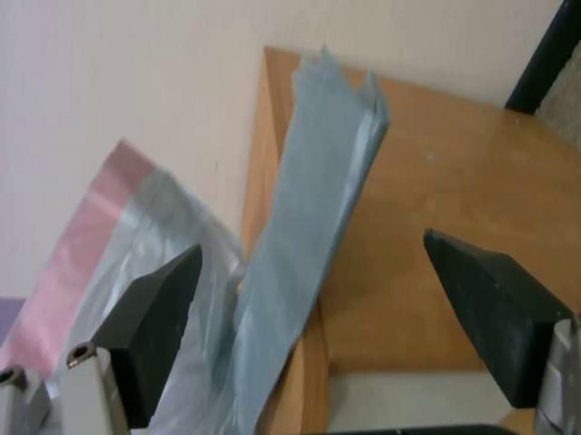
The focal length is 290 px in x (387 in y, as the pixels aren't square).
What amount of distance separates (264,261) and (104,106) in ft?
1.10

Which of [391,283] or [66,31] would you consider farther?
[66,31]

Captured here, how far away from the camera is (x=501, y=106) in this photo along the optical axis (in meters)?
0.50

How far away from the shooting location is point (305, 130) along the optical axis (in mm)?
154

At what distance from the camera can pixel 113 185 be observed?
19.7cm

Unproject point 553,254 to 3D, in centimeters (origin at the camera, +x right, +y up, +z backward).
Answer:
(22.8, -2.3, -25.6)

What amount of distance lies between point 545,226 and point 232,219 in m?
0.42

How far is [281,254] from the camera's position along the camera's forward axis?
163mm

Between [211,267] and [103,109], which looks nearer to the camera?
[211,267]

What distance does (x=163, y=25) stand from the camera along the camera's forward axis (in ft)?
1.15

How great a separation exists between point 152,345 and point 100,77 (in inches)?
14.76

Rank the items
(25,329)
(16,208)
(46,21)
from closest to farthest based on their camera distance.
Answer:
(25,329) → (46,21) → (16,208)

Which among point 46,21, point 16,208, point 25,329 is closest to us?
point 25,329

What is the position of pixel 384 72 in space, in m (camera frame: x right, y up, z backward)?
(0.135, 0.164, -0.435)

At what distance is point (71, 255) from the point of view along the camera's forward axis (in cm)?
17.7

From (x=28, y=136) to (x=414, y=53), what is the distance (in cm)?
53.9

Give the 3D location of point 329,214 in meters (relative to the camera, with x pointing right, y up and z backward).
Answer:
(0.017, 0.002, -0.139)

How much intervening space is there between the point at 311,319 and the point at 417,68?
1.304 ft

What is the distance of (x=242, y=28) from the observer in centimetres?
36.8

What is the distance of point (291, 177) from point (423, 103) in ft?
1.06

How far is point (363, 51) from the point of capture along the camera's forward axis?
41.3 centimetres

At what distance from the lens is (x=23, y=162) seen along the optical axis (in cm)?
39.4

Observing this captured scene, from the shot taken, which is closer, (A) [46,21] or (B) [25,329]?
(B) [25,329]
